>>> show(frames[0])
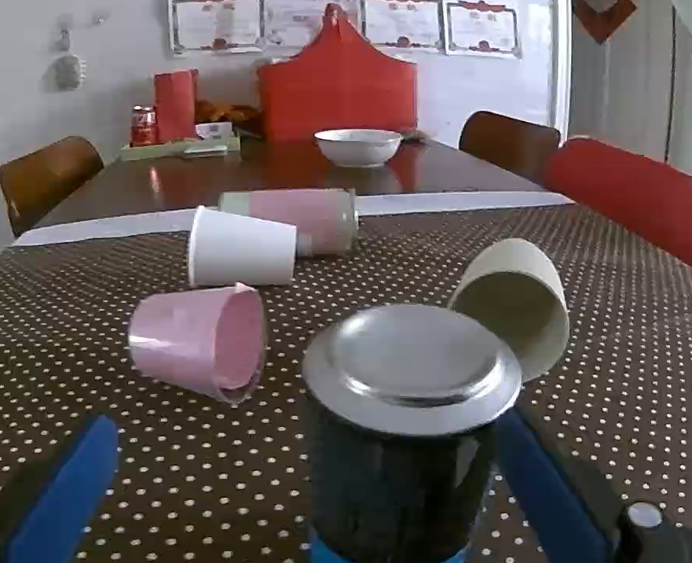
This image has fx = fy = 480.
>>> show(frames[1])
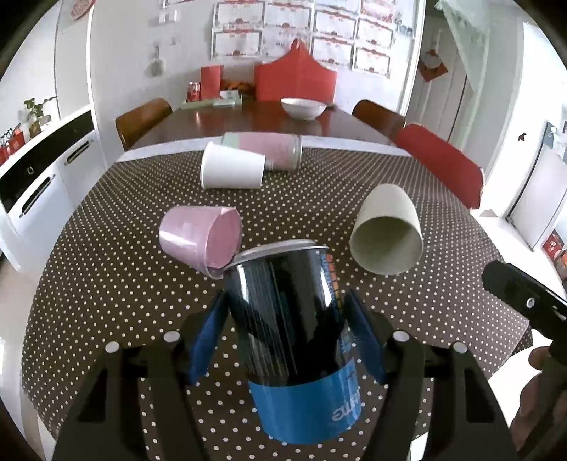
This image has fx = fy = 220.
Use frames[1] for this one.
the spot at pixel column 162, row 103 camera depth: 78.3 centimetres
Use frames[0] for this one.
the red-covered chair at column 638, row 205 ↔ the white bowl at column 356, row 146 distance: 51.3 centimetres
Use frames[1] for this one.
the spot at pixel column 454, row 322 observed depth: 18.5 centimetres
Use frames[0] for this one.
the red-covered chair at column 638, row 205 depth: 70.0 centimetres
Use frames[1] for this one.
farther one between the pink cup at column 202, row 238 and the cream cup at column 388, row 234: the cream cup
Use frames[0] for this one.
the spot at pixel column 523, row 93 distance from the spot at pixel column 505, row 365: 162.9 centimetres
